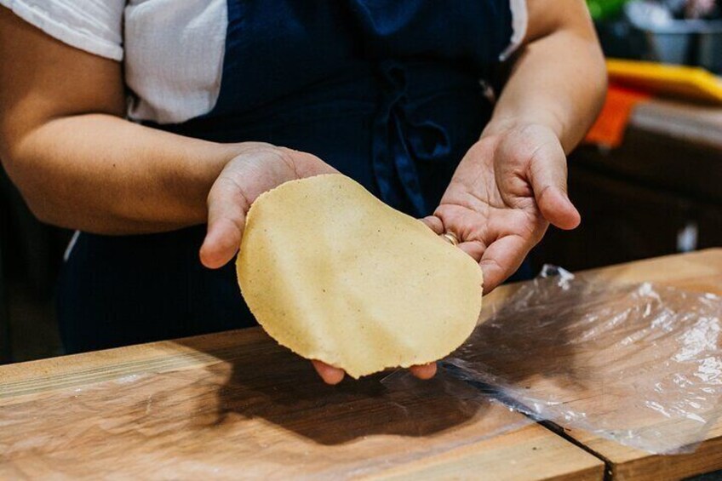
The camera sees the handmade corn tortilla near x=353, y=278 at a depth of 88.1 centimetres.
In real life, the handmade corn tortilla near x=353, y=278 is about 16.5 centimetres long.
